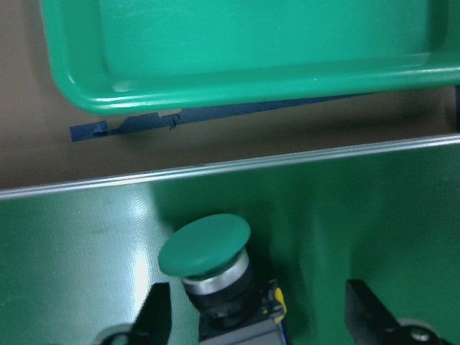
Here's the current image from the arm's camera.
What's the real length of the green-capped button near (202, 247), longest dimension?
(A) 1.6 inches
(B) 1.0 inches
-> (A)
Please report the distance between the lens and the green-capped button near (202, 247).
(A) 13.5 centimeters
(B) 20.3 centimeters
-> (A)
